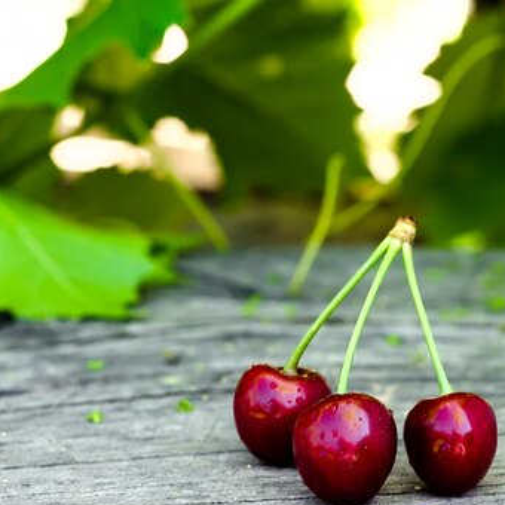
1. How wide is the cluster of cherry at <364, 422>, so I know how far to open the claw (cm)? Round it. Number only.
6
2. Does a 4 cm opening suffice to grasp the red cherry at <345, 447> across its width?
yes
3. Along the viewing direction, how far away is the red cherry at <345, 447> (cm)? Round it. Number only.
36
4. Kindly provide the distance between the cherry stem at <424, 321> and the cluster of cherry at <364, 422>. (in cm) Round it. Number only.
3
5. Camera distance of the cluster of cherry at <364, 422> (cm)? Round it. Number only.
36
